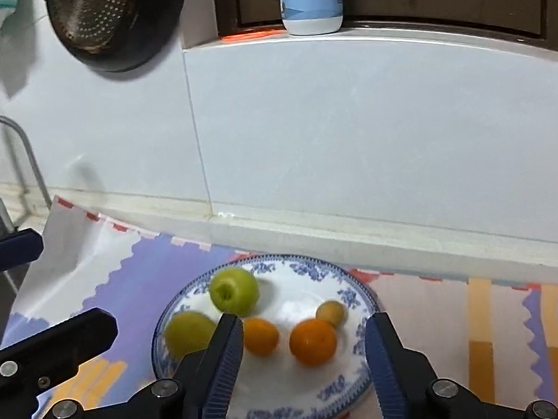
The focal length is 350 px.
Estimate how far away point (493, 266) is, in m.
0.330
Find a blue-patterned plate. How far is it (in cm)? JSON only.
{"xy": [278, 397], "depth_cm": 26.0}
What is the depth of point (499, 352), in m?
0.276
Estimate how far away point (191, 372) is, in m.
0.088
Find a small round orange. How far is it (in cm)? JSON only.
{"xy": [313, 337], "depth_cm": 27.5}
